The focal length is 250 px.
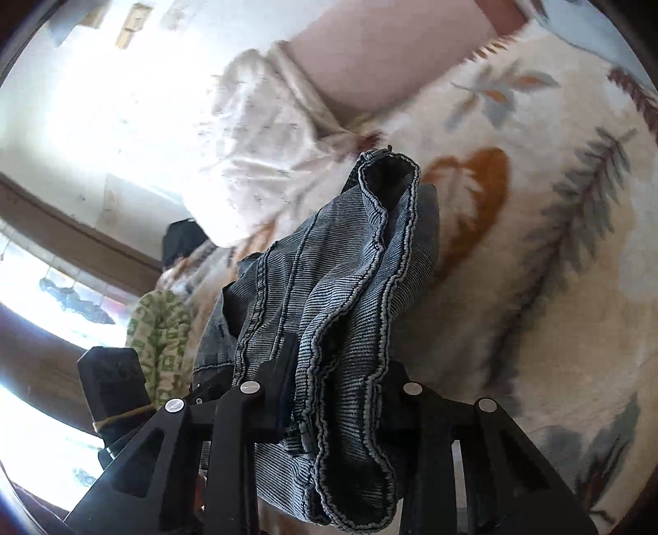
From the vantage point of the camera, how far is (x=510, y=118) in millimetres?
162

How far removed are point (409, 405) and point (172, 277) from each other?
2.667ft

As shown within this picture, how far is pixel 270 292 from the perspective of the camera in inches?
5.66

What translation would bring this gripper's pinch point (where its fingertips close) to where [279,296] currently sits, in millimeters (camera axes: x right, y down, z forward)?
(-28, -24, 9)

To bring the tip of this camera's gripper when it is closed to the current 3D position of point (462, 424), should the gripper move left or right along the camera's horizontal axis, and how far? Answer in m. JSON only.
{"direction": "right", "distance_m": 0.041}

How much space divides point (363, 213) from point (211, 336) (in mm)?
159

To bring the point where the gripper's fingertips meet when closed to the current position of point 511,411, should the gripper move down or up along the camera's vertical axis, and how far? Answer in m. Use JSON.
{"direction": "down", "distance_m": 0.043}

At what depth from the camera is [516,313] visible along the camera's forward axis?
0.12 meters

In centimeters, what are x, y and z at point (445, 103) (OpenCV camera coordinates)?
(15.2, -21.8, 24.1)

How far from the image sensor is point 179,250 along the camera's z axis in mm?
680

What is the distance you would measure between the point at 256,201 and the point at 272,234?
6.6 centimetres

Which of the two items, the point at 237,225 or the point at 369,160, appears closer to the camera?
the point at 369,160

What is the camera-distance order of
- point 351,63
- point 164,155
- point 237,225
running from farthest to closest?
1. point 164,155
2. point 237,225
3. point 351,63

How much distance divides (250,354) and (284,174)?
1.043ft

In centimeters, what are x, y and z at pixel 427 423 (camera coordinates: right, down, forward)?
(2.8, 4.2, 5.8)

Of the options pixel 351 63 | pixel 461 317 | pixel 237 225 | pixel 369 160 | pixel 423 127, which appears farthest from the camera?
pixel 237 225

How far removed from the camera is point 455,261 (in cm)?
17.2

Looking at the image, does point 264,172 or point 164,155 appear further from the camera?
point 164,155

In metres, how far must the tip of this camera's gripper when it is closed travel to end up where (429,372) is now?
0.08

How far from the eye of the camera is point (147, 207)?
92.5cm

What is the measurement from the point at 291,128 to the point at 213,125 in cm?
19.6

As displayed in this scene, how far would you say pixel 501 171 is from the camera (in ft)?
0.53

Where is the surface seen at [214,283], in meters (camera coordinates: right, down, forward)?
(-0.264, 0.022, 0.553)

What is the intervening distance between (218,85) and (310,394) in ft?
1.71

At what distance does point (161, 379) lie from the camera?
46.3cm

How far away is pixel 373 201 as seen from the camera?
0.11 metres
